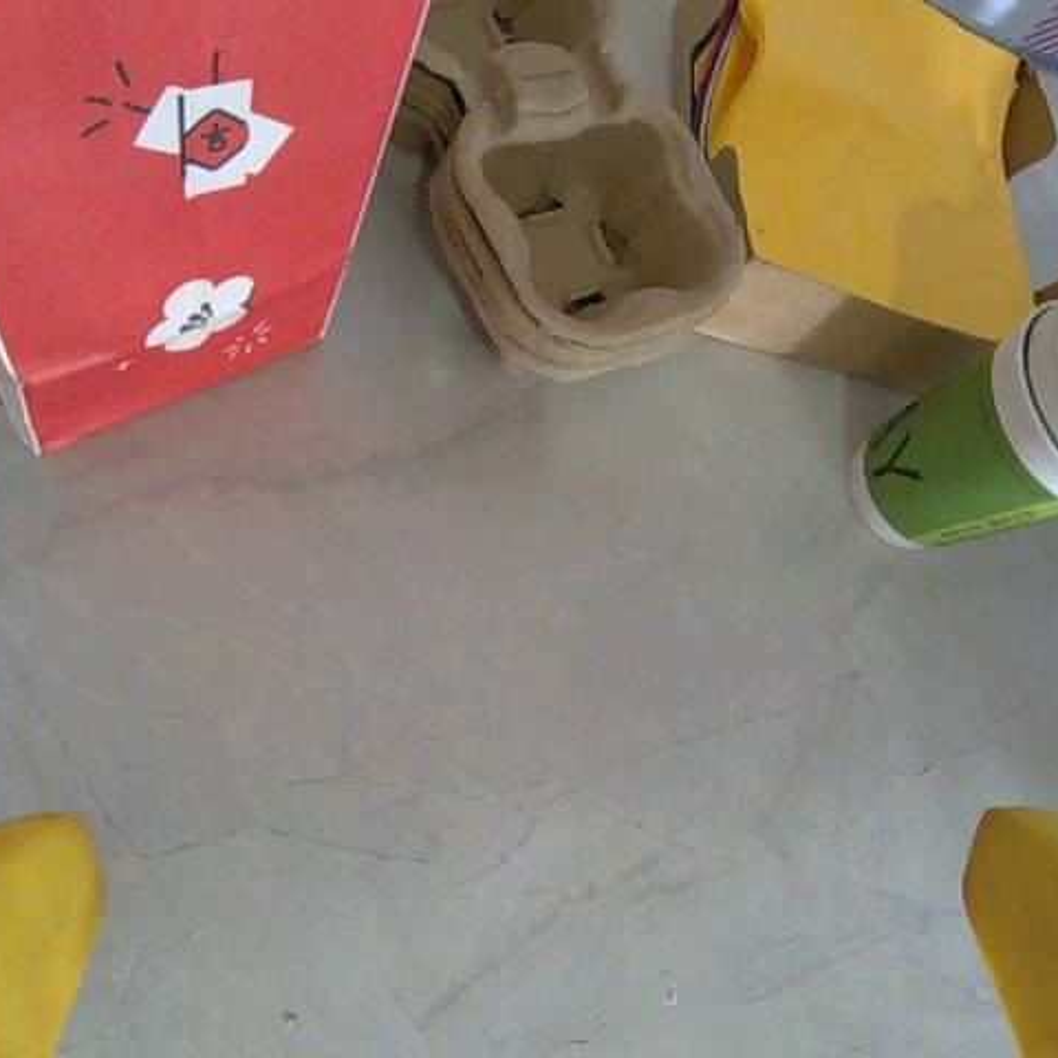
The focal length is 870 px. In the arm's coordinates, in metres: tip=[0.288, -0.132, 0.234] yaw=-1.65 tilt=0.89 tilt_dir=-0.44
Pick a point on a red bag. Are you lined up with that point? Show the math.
Red bag: pixel (131, 181)
Going straight down, the gripper lands at: (261, 858)
Offset right in the image ≈ -0.060 m
Offset up in the image ≈ 0.145 m
Image right, in the arm's axes = (cos(yaw), sin(yaw)) = (cos(-1.65), sin(-1.65)) = (-0.079, -0.997)
Image up, in the arm's axes = (-sin(yaw), cos(yaw)) = (0.997, -0.079)
Move = offset right × image right + offset up × image up = -0.060 × (-0.079, -0.997) + 0.145 × (0.997, -0.079) = (0.149, 0.048) m
Target = tip + move = (0.288, -0.132) + (0.149, 0.048) = (0.437, -0.084) m
Distance to move = √(0.149² + 0.048²) = 0.157 m
Lined up (within 0.02 m)? 0.157 ≥ 0.02, so no
